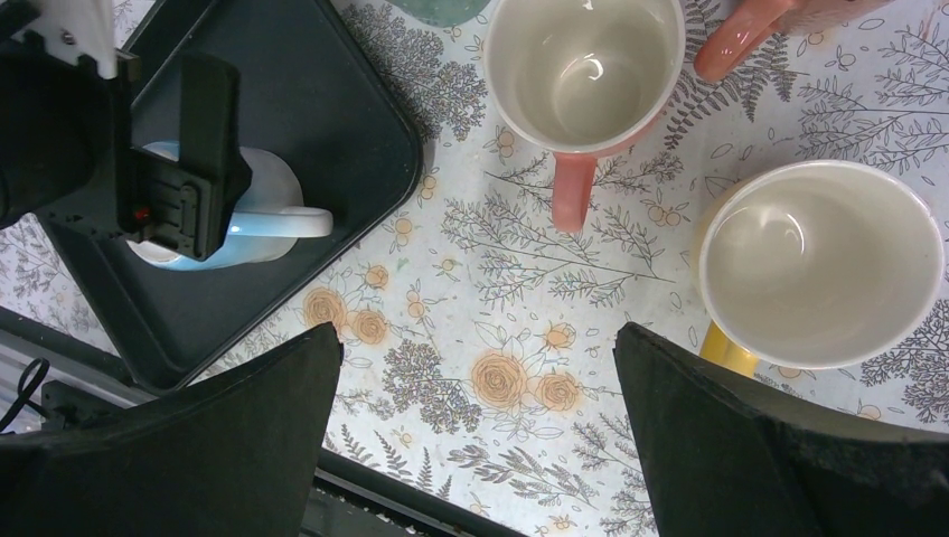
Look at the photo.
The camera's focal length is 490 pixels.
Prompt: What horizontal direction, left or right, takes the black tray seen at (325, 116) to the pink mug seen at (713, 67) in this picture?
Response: right

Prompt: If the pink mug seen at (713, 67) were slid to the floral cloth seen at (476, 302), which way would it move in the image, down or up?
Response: down

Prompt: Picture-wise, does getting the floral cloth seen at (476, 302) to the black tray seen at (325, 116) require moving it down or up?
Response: up

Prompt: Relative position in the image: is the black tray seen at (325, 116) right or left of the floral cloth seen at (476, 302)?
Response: left

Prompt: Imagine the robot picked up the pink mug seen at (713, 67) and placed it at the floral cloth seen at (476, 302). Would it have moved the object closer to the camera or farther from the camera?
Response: farther

